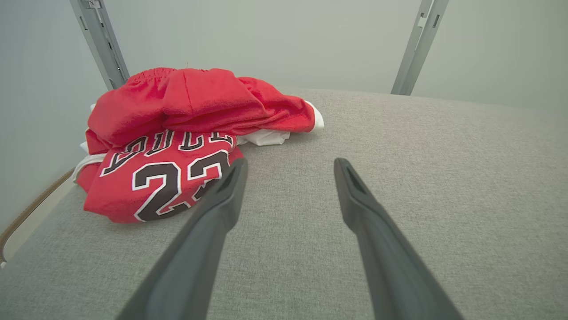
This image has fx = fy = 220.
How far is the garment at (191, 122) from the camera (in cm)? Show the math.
Actual size ≈ 22.9 cm
Endpoints: (83, 188), (262, 80)
Size in pixels = √((262 - 83)² + (188 - 80)²) = 209 px
Distance = focal length · actual size / size in pixels = 220 · 22.9 / 209 = 24.1 cm
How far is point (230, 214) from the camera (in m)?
0.082
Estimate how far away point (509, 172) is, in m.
0.270
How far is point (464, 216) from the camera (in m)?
0.221
